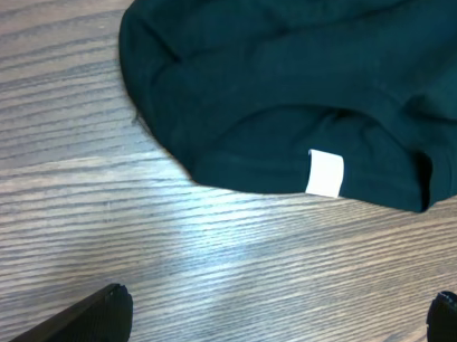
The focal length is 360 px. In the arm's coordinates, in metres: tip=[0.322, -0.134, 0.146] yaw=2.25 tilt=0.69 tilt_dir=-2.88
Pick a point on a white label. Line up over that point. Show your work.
White label: pixel (327, 163)
Spot straight below the gripper: (205, 263)
Error right in the picture ≈ 0.086 m
Error up in the picture ≈ 0.073 m
Picture right, in the arm's axes = (cos(yaw), sin(yaw)) = (cos(2.25), sin(2.25)) = (-0.628, 0.778)
Picture up, in the arm's axes = (-sin(yaw), cos(yaw)) = (-0.778, -0.628)
Move = error right · picture right + error up · picture up = 0.086 · (-0.628, 0.778) + 0.073 · (-0.778, -0.628) = (-0.111, 0.021) m
Target = tip + move = (0.322, -0.134) + (-0.111, 0.021) = (0.211, -0.113) m
Length of the move = √((-0.111)² + 0.021²) = 0.113 m
Lined up already (within 0.02 m)? 0.113 ≥ 0.02, so no
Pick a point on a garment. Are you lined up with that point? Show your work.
Garment: pixel (407, 73)
Spot straight below the gripper: (205, 263)
Error right in the picture ≈ 0.156 m
Error up in the picture ≈ 0.154 m
Picture right, in the arm's axes = (cos(yaw), sin(yaw)) = (cos(2.25), sin(2.25)) = (-0.628, 0.778)
Picture up, in the arm's axes = (-sin(yaw), cos(yaw)) = (-0.778, -0.628)
Move = error right · picture right + error up · picture up = 0.156 · (-0.628, 0.778) + 0.154 · (-0.778, -0.628) = (-0.218, 0.025) m
Target = tip + move = (0.322, -0.134) + (-0.218, 0.025) = (0.104, -0.109) m
Length of the move = √((-0.218)² + 0.025²) = 0.219 m
Lined up (within 0.02 m)? 0.219 ≥ 0.02, so no
